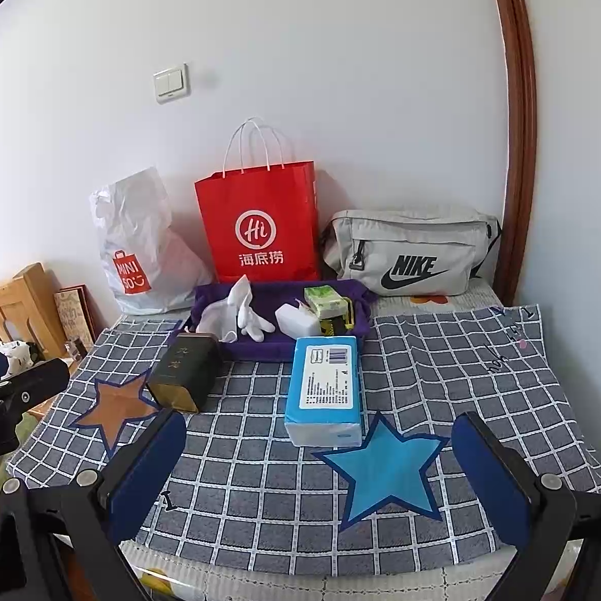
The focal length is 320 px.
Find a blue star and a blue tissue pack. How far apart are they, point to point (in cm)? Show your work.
Blue star: pixel (385, 470), depth ≈ 33.9 cm
Blue tissue pack: pixel (322, 413), depth ≈ 35.8 cm
Difference in the image plane ≈ 10.2 cm
Depth difference = 35.8 - 33.9 = 1.9 cm
Straight-line distance = √(difference in the image plane² + depth difference²) = √(10.2² + 1.9²) = 10.4 cm
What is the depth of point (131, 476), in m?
0.068
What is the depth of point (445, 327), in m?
0.559
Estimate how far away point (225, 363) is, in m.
0.520
